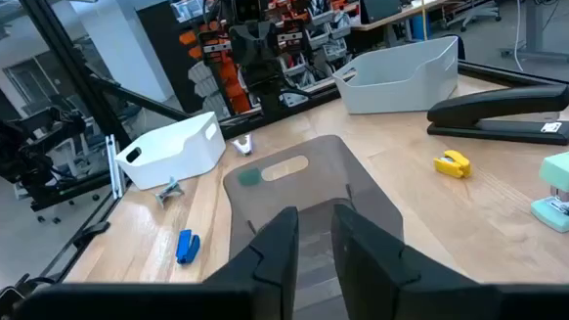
[request] What direction should the gripper shift laterally to get farther from the mint-green stapler at (564,210)?
1) right
2) left
[reply] 2
[request] If the camera-carrying gripper advances 15 centimeters, do the fingertips stop short of the point even with the black stapler at (455,115)?
1) Yes
2) No
[reply] 1
[request] In this view, is the black stapler at (455,115) located to the left of the fingertips?
1) No
2) Yes
[reply] 1
[request] Can you tell whether the mint-green stapler at (564,210) is farther from the camera or closer to it than the black stapler at (455,115)?
1) farther
2) closer
[reply] 2
[request] Which direction on screen, down or up, brings the black stapler at (455,115) to the mint-green stapler at (564,210)?
1) up
2) down
[reply] 2
